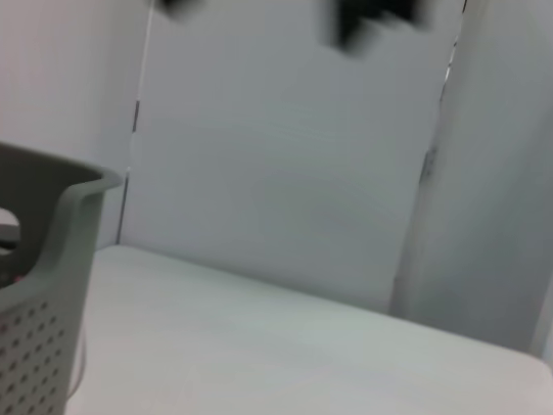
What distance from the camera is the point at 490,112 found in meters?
0.840

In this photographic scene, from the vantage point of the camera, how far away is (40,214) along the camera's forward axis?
0.346m

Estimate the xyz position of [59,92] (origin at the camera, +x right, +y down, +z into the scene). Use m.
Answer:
(-0.237, -0.126, 0.681)

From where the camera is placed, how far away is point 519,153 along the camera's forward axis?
0.848 meters

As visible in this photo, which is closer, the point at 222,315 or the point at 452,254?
the point at 222,315

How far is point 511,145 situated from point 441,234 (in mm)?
149

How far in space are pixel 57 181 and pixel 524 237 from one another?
701 millimetres

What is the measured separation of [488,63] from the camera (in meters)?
0.830

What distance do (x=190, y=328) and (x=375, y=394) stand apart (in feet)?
0.647

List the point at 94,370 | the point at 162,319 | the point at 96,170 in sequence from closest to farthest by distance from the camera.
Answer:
1. the point at 96,170
2. the point at 94,370
3. the point at 162,319

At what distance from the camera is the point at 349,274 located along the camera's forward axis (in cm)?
85.7

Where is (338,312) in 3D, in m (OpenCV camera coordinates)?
(0.079, 0.133, 0.790)

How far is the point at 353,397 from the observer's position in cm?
56.6

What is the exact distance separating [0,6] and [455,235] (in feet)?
2.037

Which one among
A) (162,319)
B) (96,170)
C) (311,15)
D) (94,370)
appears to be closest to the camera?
(96,170)

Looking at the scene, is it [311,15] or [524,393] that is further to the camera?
[311,15]

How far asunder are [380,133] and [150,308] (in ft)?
1.235

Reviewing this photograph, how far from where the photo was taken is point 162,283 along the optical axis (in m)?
0.761

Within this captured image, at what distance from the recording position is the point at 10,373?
25.2 cm

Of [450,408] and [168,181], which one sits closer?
[450,408]

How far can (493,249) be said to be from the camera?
87.0 centimetres

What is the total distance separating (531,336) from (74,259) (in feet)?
2.538

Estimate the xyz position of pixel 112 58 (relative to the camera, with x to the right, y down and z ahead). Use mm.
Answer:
(-203, -185, 774)
